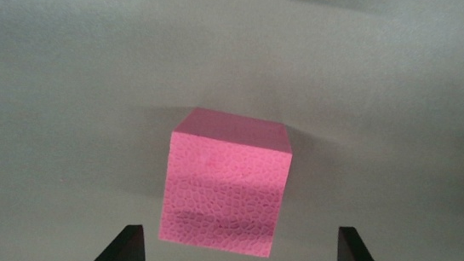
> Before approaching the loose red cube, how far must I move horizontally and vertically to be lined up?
0.008 m left and 0.030 m up
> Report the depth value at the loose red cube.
0.162 m
